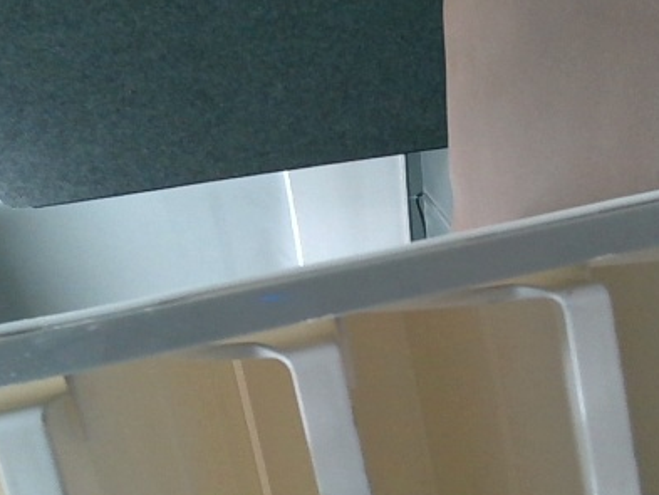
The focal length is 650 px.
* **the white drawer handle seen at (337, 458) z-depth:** 5.9in
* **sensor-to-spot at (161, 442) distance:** 9.1in
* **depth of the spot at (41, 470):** 5.7in
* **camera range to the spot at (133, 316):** 5.7in
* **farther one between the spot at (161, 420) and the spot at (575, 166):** The spot at (575, 166)
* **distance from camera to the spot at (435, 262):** 5.7in
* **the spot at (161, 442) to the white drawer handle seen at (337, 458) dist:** 4.1in
